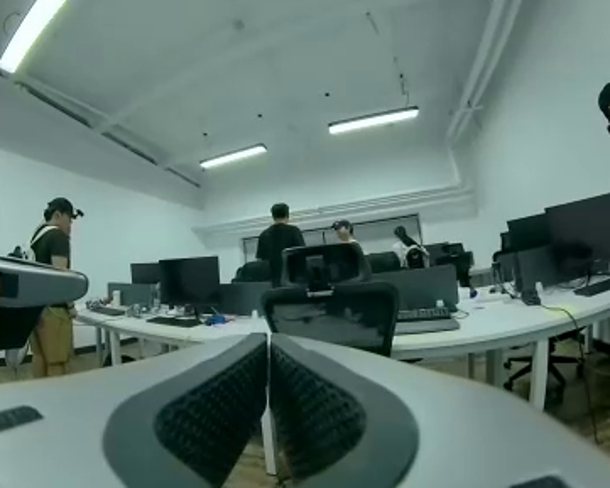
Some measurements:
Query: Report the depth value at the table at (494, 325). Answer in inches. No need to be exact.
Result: 39 in.
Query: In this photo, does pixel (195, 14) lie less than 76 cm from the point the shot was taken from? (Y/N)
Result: N.
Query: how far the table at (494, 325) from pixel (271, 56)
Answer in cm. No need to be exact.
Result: 321 cm.
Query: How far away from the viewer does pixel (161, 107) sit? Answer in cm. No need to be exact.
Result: 304 cm.
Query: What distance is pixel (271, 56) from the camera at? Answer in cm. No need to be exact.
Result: 251 cm.
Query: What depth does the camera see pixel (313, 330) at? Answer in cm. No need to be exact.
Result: 99 cm.
